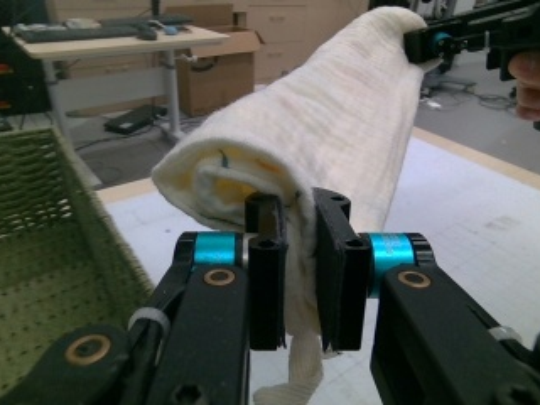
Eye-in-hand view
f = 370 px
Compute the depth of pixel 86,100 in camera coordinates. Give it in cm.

177.4 cm

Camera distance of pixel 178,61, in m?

2.337 m

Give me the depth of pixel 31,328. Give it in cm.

29.9 cm

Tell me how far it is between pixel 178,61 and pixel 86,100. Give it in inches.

29.9 in

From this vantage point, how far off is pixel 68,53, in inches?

49.0 in

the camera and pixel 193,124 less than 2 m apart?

no

